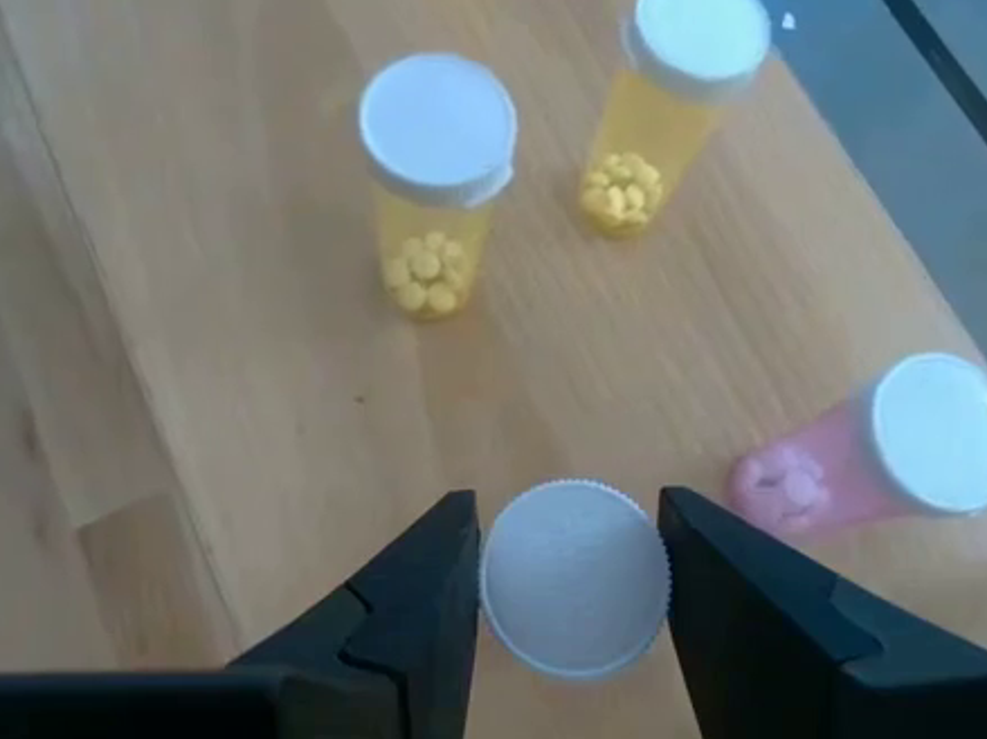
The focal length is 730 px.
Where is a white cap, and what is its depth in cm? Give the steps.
Pixel: (437, 108)
Edge pixels: (360, 130), (515, 130)
Size in pixels = 515 - 360 = 155 px
Actual size ≈ 2.5 cm
Distance from the camera = focal length · actual size / size in pixels = 730 · 2.5 / 155 = 11.8 cm
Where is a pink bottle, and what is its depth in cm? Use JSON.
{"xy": [911, 450], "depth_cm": 11.3}
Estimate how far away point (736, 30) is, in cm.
13.4
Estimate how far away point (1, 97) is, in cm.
33.5
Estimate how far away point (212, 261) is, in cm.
17.2
